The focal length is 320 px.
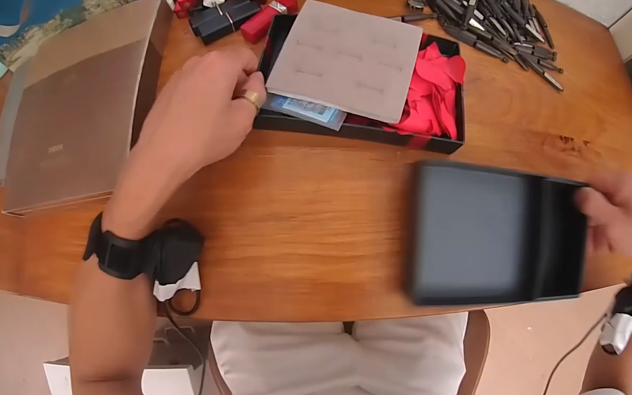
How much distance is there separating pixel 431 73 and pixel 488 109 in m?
0.091

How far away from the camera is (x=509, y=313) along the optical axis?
3.037ft

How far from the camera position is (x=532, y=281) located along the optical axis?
24.7 centimetres

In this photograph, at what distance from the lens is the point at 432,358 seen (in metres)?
0.419

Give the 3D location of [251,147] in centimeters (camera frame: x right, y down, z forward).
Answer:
(-6.5, -5.1, 32.0)

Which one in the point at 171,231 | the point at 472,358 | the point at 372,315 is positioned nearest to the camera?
the point at 171,231

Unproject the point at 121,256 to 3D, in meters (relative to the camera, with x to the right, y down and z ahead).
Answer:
(-0.150, 0.041, 0.210)

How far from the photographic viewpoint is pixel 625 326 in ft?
0.624

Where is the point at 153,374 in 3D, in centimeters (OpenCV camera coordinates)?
(-28.2, 28.6, 42.8)

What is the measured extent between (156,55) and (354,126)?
247 mm

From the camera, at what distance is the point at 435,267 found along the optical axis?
0.270m

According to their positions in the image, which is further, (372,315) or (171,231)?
(372,315)

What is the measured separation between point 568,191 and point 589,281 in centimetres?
10.3

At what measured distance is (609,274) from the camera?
0.238 metres

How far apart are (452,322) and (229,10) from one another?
0.550m

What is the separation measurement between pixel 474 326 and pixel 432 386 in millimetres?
178

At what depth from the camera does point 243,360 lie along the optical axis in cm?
43.7

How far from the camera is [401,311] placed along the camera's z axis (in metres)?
0.274

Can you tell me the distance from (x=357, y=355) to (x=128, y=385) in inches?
12.39

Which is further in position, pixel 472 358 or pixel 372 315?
pixel 472 358

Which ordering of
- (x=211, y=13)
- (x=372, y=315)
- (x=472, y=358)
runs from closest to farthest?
1. (x=372, y=315)
2. (x=211, y=13)
3. (x=472, y=358)

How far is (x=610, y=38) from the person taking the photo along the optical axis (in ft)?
1.236
